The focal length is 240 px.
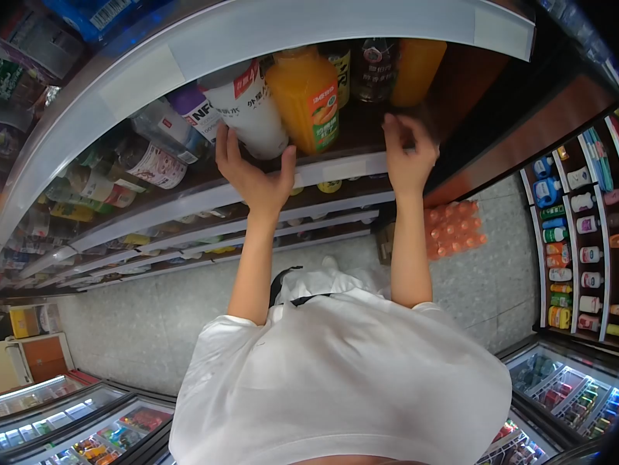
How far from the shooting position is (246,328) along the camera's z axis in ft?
1.095

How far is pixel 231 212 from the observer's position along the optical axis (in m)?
0.641

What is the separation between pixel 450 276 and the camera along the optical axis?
130.4cm

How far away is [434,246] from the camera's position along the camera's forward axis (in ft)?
2.300

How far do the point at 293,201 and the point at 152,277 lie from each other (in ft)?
5.373

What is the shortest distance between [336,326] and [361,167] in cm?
23.3

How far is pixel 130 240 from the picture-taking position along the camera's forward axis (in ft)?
1.972

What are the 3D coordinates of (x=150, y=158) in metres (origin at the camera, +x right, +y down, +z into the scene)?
(-0.218, -0.105, 0.264)

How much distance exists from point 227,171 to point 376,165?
221 mm

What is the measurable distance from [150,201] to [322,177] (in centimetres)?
33.2

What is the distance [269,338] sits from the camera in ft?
0.831

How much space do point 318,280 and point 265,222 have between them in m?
0.192

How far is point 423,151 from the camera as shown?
0.830 ft

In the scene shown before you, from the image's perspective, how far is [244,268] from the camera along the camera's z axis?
0.364 metres

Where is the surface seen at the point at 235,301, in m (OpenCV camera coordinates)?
(-0.121, 0.114, 0.370)

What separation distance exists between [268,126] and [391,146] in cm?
15.7

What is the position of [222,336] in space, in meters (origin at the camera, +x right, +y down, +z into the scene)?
(-0.133, 0.159, 0.326)

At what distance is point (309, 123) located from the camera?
0.827 ft
